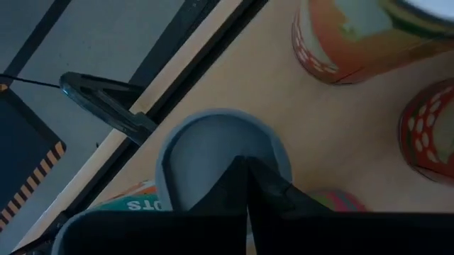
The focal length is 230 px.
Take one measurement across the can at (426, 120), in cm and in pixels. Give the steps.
Real size ≈ 5.2 cm
Endpoints: (426, 88), (426, 176)
Size in the image = 176 − 88 = 88 px
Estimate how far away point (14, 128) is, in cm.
120.2
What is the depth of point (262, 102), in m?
0.156
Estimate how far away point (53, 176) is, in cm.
118.6
